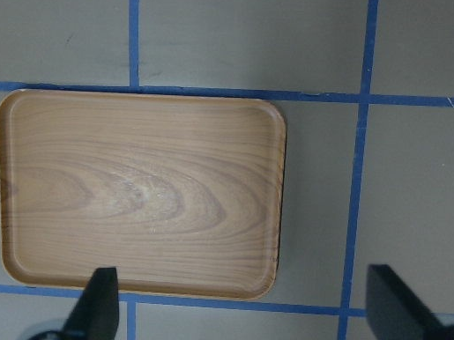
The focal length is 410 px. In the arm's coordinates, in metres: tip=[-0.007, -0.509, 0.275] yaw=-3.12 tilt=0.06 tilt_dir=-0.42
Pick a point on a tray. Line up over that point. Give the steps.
Tray: at (157, 188)
Going straight down, the gripper lands at: (234, 159)
Gap right in the picture: about -0.086 m
Gap up in the picture: about -0.032 m
Picture right, in the arm's axes = (cos(yaw), sin(yaw)) = (cos(-3.12), sin(-3.12)) = (-1.000, -0.022)
Picture up, in the arm's axes = (-sin(yaw), cos(yaw)) = (0.022, -1.000)
Move = gap right * picture right + gap up * picture up = -0.086 * (-1.000, -0.022) + (-0.032) * (0.022, -1.000) = (0.085, 0.034) m
New position = tip + move = (-0.007, -0.509) + (0.085, 0.034) = (0.078, -0.475) m
Length of the move = sqrt(0.085^2 + 0.034^2) = 0.092 m
Already lined up (within 0.02 m)? 0.092 >= 0.02, so no
